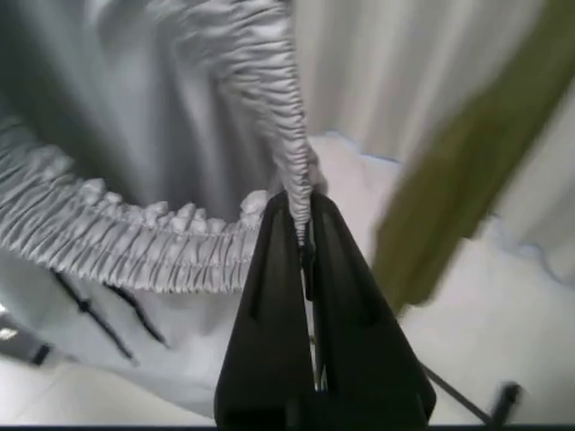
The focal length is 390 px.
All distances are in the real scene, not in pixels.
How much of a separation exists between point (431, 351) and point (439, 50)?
2.750ft

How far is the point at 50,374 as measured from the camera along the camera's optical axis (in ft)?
3.156

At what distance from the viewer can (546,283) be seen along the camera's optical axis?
1.235 meters

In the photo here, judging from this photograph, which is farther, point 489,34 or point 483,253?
point 483,253

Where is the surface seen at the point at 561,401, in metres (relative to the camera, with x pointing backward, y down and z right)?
(-1.033, 0.484, 0.709)

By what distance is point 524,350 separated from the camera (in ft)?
3.636

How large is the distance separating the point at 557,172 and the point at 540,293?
0.379m

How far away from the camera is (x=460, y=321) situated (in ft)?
3.772

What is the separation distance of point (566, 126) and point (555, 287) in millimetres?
506

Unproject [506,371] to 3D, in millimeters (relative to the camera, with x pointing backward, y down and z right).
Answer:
(-1071, 423, 589)

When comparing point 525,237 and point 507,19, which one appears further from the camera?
point 525,237

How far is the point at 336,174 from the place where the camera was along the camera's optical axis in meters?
1.460

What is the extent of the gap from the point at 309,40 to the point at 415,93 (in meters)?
0.404

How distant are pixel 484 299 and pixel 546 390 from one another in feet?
0.889

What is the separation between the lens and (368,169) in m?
1.482

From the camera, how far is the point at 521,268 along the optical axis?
1.262 metres

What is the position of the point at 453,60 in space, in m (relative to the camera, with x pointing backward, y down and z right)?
(-1.055, -0.416, 0.442)

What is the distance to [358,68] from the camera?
1322mm

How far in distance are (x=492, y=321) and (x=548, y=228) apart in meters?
0.326

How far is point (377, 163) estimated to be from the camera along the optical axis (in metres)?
1.495
